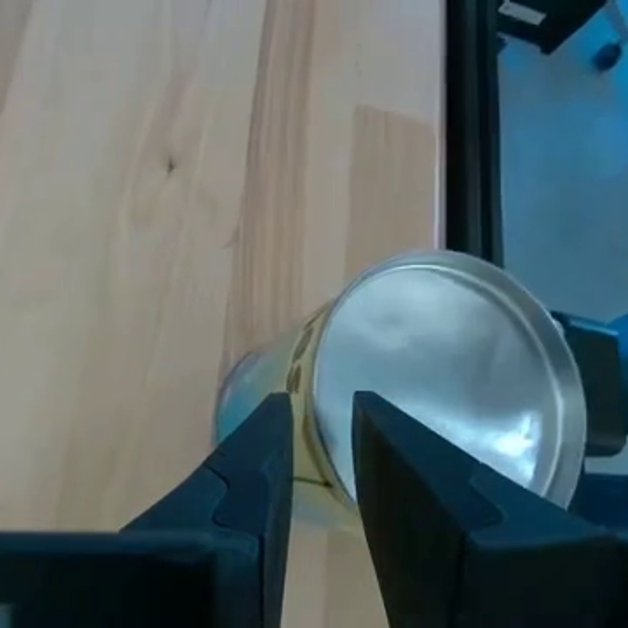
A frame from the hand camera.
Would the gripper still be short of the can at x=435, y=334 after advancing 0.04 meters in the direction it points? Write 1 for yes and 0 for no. 0
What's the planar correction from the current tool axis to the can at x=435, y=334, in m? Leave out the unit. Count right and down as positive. 0.03, -0.01
